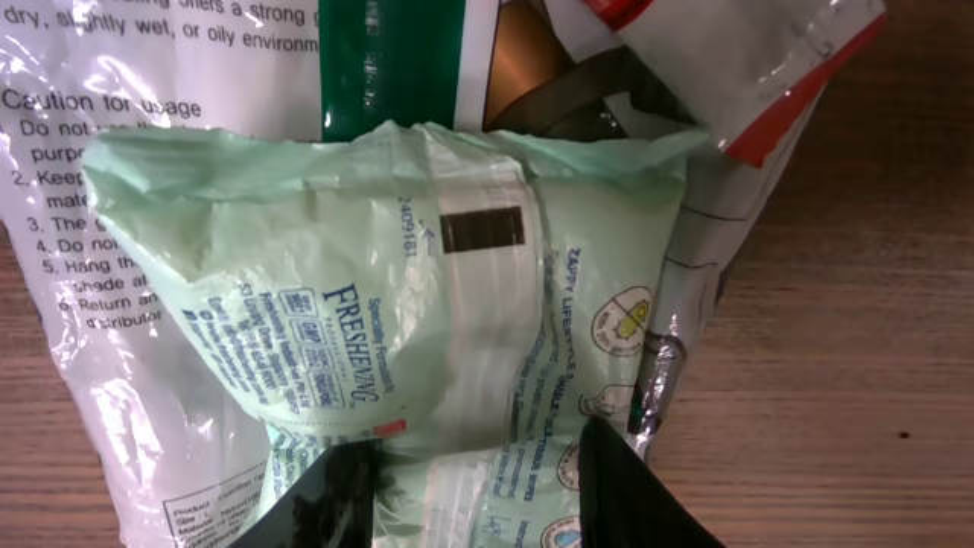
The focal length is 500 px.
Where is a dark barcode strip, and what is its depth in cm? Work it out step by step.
Position in the image: (480, 230)
Edges: (443, 234), (522, 225)
Size in pixels = √((522 - 443)² + (234 - 225)²) = 80 px
Real size ≈ 1.0 cm
Depth = focal length × real size / size in pixels = 500 × 1.0 / 80 = 6.2 cm
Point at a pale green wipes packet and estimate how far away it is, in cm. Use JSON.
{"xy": [381, 289], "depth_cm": 6.2}
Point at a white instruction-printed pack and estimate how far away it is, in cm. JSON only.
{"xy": [64, 262], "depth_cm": 7.9}
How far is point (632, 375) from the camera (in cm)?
8.4
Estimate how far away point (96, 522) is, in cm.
13.7
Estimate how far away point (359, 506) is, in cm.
8.2
